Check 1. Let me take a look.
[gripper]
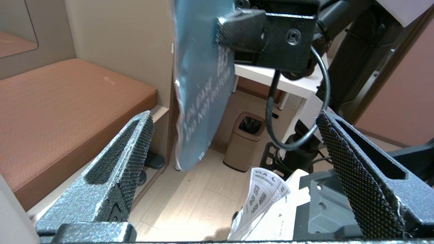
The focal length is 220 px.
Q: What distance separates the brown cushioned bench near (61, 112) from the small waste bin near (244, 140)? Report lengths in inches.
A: About 32.5 inches apart.
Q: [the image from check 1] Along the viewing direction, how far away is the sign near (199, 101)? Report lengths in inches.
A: Around 4.0 inches.
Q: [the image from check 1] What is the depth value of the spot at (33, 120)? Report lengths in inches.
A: Its depth is about 25.4 inches.
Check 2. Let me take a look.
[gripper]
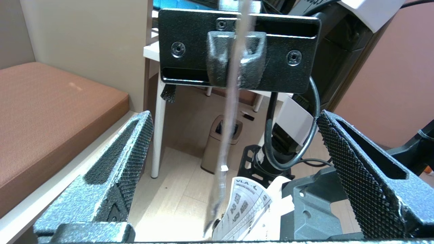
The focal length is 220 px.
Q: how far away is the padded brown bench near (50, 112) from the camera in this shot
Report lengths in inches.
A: It's 27.2 inches away.
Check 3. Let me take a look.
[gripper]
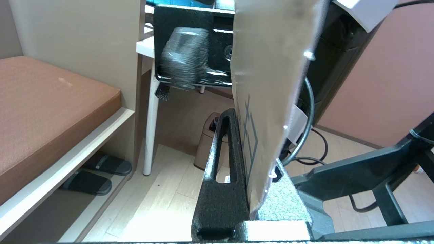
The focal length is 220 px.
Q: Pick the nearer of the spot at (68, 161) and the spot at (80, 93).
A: Should be the spot at (68, 161).
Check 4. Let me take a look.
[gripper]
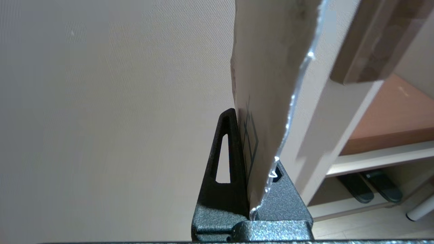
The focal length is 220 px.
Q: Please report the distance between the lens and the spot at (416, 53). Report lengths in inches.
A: Close to 33.9 inches.
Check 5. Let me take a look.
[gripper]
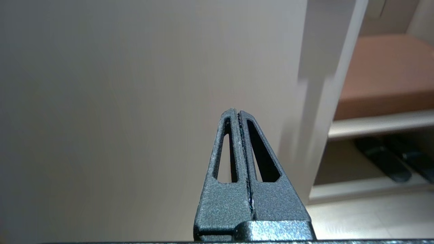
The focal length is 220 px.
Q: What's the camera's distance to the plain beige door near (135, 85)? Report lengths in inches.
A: Depth: 15.8 inches.
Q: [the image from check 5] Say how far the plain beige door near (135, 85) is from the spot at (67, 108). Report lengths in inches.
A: It comes to 5.6 inches.
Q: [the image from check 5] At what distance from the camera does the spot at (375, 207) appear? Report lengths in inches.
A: Estimated at 35.7 inches.
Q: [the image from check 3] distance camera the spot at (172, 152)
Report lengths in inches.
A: 54.4 inches.
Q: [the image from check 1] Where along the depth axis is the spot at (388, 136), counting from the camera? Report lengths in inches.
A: Around 74.3 inches.
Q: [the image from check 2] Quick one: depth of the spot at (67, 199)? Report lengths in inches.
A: Around 2.8 inches.
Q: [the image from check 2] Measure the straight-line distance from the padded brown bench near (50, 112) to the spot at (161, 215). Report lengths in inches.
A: I get 25.6 inches.
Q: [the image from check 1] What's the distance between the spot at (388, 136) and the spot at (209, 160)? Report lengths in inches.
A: About 63.5 inches.
